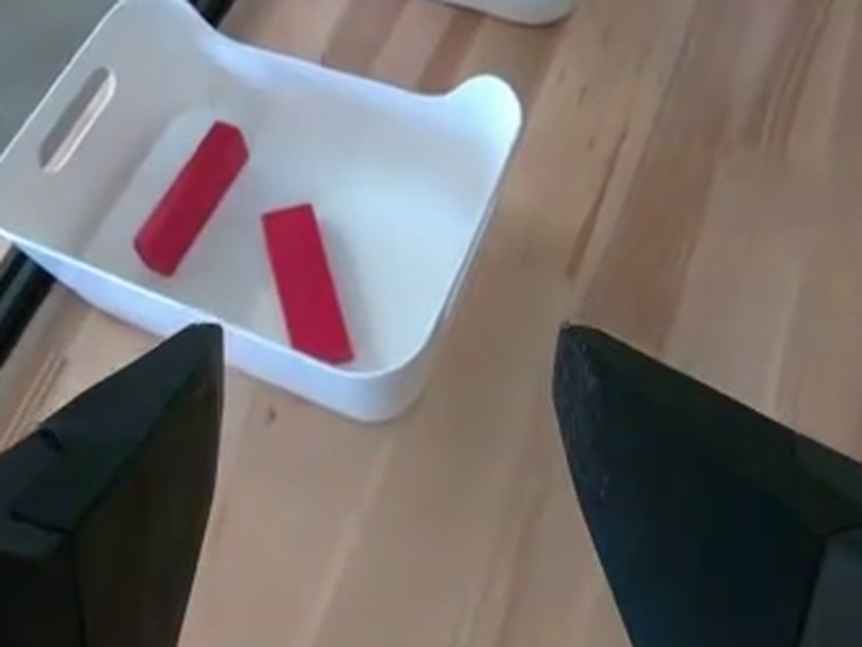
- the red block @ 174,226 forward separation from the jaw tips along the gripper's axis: 27 cm
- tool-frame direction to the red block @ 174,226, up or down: down
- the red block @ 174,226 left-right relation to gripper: left
